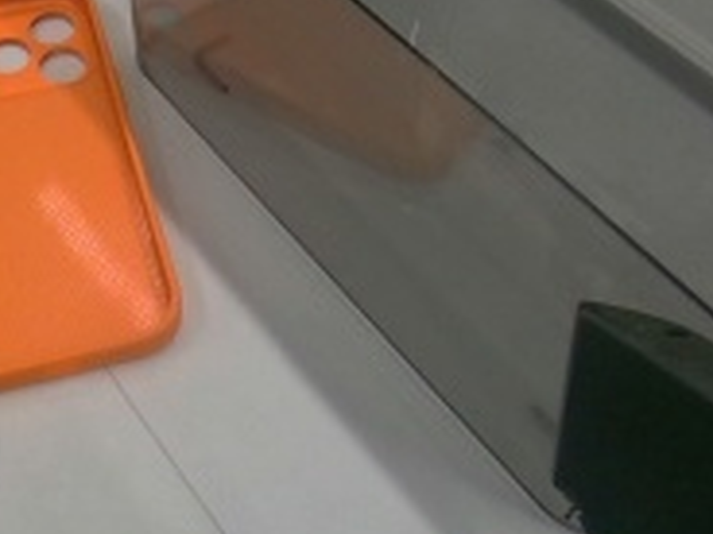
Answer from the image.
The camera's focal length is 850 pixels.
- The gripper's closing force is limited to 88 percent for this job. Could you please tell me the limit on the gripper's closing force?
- The closing force is limited to 88 percent.
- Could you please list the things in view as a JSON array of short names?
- ["orange phone case", "clear grey box", "black gripper finger", "white surface"]
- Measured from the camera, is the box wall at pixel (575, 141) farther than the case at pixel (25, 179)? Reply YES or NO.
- YES.
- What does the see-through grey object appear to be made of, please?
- Clear, tinted plastic
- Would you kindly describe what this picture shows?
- An orange phone case lies on a white surface beside a see-through grey box, with a dark gripper finger at the lower right.
